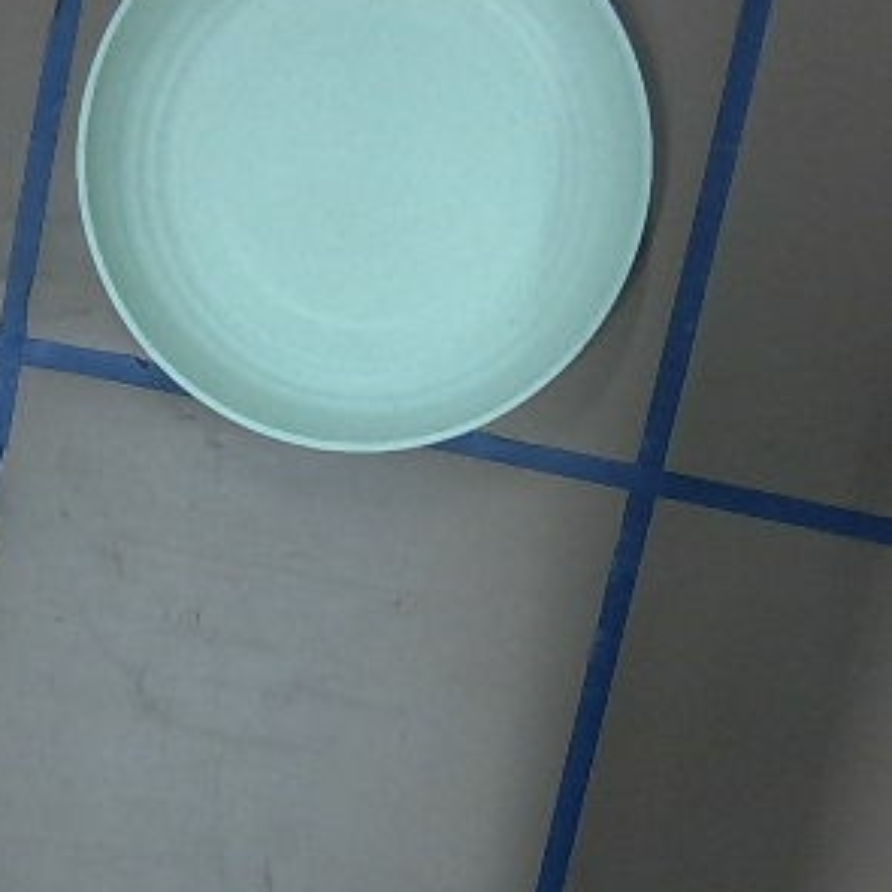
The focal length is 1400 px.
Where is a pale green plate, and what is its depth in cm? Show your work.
Pixel: (364, 122)
Edge pixels: (80, 158), (651, 158)
Apparent span = 651 - 80 = 571 px
True span ≈ 19.9 cm
Distance from the camera = focal length × true span / apparent span = 1400 × 19.9 / 571 = 48.8 cm
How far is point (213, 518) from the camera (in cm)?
52.8
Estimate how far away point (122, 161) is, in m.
0.501
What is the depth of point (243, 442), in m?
0.524
